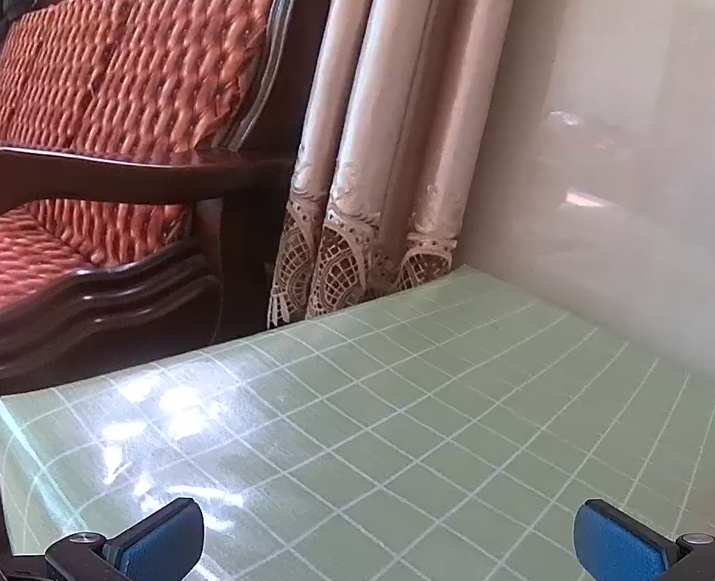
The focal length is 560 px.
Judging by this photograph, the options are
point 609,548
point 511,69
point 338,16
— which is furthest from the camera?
point 511,69

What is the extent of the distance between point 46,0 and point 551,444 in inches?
74.12

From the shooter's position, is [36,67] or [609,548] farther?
[36,67]

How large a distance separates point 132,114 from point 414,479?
81.3 centimetres

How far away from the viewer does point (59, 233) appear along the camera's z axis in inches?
38.86

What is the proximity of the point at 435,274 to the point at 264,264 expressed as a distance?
241 millimetres

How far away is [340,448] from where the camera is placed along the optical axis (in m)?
0.296

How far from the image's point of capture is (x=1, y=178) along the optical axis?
0.445m

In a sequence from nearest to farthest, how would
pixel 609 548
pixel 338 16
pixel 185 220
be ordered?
pixel 609 548, pixel 338 16, pixel 185 220

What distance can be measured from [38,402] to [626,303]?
575mm

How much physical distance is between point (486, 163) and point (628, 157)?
0.586ft

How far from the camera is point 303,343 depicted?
1.289ft

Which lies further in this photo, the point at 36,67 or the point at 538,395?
the point at 36,67

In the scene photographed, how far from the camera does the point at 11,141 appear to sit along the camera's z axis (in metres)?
1.219

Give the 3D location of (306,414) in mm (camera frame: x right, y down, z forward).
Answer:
(-30, 71, 318)

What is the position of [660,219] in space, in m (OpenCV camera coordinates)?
(0.326, -0.087, 0.550)

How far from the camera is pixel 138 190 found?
0.569m

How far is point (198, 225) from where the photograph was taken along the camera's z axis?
0.734 m

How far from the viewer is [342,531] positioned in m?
0.237

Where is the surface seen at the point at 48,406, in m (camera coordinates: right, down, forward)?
(-0.170, 0.058, 0.273)

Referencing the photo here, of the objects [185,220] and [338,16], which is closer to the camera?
[338,16]

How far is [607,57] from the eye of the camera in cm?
56.1

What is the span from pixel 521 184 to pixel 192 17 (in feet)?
1.894
